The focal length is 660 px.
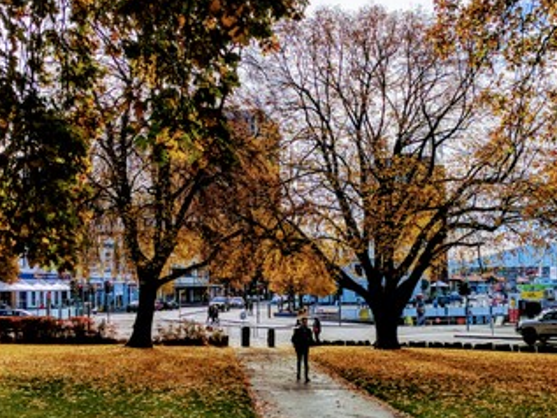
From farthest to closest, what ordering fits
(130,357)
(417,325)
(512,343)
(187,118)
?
(417,325) → (512,343) → (130,357) → (187,118)

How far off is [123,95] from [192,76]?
93 cm

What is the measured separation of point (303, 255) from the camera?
27472 millimetres

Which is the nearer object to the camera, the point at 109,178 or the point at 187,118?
the point at 187,118

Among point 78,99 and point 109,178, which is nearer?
point 78,99

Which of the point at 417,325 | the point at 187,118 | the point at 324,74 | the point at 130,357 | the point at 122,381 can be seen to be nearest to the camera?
the point at 187,118

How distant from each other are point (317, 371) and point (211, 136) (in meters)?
16.2

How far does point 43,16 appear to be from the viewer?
8017 mm

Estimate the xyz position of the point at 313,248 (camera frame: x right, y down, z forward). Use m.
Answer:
(1.49, 1.66, 27.13)

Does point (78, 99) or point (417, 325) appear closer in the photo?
point (78, 99)

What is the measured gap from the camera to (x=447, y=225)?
1042 inches

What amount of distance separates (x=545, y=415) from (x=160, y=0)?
10.4 meters

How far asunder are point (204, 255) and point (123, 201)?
407cm

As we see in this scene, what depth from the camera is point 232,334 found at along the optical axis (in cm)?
4416

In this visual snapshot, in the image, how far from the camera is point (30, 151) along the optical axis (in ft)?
24.8

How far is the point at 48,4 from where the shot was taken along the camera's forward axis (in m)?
8.20

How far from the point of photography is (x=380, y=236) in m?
25.4

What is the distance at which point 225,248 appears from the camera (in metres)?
28.3

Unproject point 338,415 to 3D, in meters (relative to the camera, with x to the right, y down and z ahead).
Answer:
(1.23, 4.25, 13.23)

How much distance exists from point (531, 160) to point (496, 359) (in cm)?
806

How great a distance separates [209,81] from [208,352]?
23.5m

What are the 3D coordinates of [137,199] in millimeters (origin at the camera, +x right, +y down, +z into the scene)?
(-6104, -359, 30096)

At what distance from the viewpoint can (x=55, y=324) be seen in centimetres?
3393
